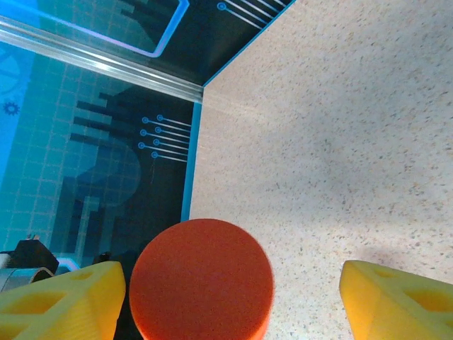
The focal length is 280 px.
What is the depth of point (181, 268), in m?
0.094
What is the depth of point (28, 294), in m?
0.070
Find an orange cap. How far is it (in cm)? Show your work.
Pixel: (202, 282)
Edges: (131, 279), (272, 279)
Span in pixels = 272 − 131 = 141 px
Real span ≈ 4.7 cm
Distance from the camera = focal length × real span ÷ span in pixels = 280 × 4.7 ÷ 141 = 9.3 cm
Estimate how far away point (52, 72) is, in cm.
66.9
